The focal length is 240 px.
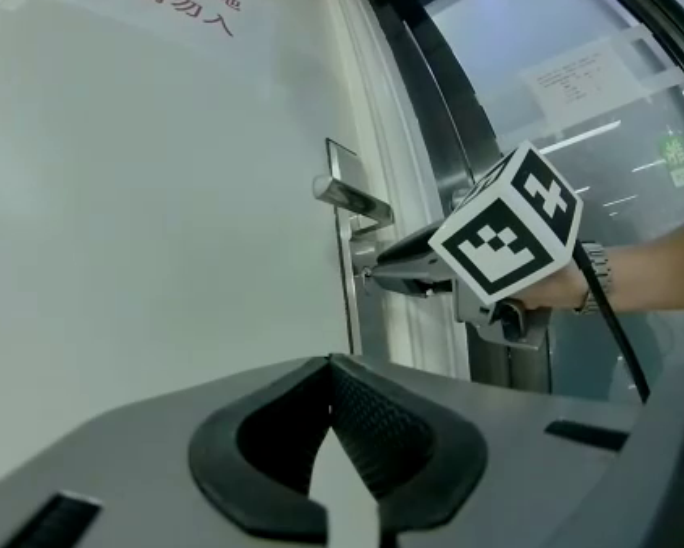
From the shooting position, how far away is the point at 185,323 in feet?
0.505

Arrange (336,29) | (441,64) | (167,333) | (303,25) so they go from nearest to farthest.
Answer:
(167,333)
(303,25)
(336,29)
(441,64)

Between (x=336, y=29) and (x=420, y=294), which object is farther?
(x=336, y=29)

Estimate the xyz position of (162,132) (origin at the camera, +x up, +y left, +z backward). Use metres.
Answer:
(0.111, 0.144, -0.148)

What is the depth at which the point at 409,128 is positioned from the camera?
17.56 inches

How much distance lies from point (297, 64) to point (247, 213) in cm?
28.0

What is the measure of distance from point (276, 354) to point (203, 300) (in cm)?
7.9

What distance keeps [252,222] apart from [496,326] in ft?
0.785

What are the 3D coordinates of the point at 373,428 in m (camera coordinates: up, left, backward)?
(-0.059, -0.012, -0.087)

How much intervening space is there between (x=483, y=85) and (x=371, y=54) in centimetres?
42.9

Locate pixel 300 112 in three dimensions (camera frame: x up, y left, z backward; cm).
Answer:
(21.4, 5.3, -28.1)

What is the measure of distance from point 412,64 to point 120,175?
943mm

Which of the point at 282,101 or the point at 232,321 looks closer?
the point at 232,321

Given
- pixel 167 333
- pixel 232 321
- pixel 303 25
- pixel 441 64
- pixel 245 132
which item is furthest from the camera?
pixel 441 64

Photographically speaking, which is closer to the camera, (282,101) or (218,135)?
(218,135)

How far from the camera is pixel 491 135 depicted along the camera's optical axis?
0.599 metres

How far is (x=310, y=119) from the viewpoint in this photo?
11.56 inches

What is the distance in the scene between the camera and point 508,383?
57.9 centimetres

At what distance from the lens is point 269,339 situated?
20.6 centimetres

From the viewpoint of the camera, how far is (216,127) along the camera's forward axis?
0.187 m

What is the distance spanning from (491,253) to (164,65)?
311mm

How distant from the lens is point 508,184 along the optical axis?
0.115m

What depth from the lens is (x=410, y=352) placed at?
0.337 metres
